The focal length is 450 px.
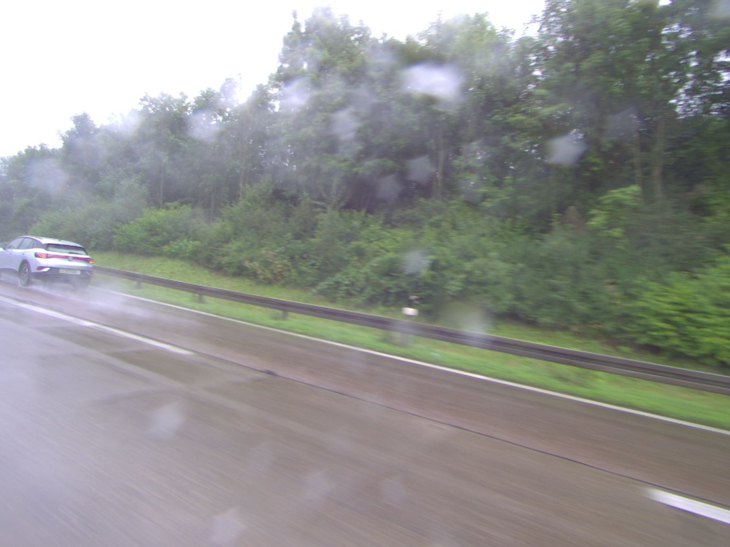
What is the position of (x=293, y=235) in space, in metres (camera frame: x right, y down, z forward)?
(-3.41, -1.75, 21.68)

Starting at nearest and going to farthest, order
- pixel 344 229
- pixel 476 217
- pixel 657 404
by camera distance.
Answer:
pixel 657 404 < pixel 476 217 < pixel 344 229

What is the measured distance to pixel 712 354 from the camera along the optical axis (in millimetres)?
11345

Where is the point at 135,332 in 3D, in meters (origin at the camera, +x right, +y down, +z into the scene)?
(-4.60, 1.15, 9.09)

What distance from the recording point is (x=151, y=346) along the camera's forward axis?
7.77m

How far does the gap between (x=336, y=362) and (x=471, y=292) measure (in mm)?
7356

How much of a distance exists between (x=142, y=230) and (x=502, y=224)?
65.5 feet

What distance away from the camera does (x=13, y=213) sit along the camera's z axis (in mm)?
41046

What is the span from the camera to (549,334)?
1342 centimetres

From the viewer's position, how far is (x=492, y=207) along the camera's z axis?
21192 mm

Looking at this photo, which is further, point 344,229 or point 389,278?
point 344,229

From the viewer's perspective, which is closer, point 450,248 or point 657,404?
point 657,404

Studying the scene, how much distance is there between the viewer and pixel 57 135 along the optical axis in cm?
3765

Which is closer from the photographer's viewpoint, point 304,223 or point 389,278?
point 389,278

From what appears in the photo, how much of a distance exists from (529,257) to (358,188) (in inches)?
486

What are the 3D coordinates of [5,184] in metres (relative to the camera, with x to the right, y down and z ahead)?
(-34.40, -8.16, 43.90)

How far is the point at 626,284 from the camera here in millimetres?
13016

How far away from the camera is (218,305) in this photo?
1539cm

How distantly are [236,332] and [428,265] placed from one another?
7.75 m

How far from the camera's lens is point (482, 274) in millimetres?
14657

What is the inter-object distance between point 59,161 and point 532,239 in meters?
39.2

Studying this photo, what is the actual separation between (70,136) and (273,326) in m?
35.4

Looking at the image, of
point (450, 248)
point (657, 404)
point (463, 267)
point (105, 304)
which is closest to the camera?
point (657, 404)
